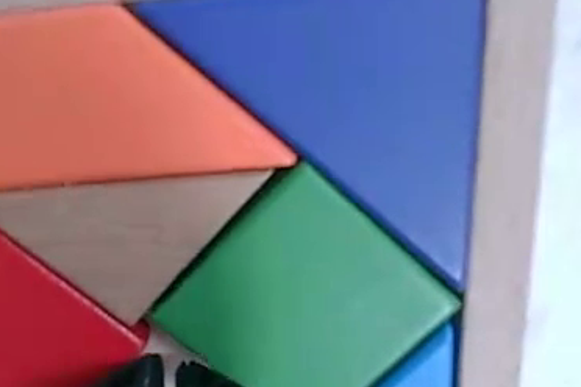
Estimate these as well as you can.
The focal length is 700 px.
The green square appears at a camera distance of 4.4 in.
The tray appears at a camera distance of 4.2 in.
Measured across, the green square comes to 1.4 in.
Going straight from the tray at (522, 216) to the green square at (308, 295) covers 1.3 in.
